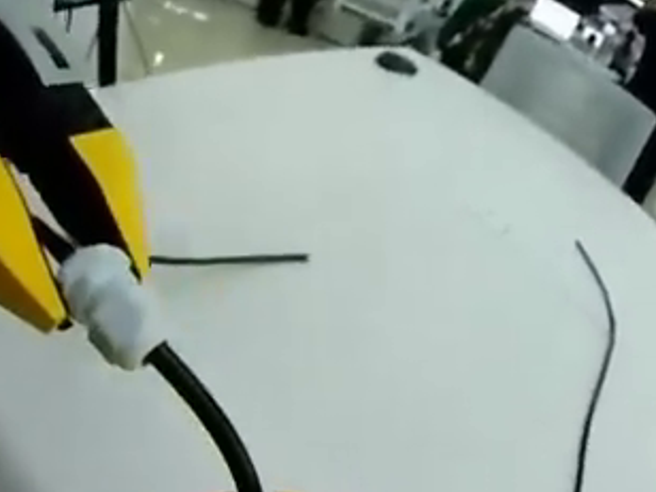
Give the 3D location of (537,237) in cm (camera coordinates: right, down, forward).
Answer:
(29.8, -1.6, 58.9)

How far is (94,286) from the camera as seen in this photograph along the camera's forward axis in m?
0.090

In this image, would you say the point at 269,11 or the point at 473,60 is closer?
the point at 473,60

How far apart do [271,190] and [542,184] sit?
525 mm

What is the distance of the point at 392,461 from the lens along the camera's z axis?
0.940ft

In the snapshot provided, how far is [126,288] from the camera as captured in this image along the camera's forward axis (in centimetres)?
9.2

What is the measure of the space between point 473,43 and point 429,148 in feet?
6.949

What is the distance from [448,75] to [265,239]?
34.32 inches

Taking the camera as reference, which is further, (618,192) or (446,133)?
(618,192)

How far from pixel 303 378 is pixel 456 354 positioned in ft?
0.484

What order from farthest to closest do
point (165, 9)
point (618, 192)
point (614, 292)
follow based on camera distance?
point (165, 9), point (618, 192), point (614, 292)

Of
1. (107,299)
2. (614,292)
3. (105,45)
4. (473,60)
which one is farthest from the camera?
(473,60)

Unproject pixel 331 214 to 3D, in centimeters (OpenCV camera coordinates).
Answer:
(0.4, -3.3, 46.9)

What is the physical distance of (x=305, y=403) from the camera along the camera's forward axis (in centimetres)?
30.0

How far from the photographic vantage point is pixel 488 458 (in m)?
0.310

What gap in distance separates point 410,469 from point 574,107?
1.078 m

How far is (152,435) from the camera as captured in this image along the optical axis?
0.806 feet

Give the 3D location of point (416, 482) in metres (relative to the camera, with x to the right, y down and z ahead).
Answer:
(0.068, 0.160, 0.279)

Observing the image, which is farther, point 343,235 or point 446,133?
point 446,133

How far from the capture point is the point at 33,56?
107mm

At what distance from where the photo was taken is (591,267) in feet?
1.937

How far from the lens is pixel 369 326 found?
1.216ft

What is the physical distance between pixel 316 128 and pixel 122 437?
0.473 m
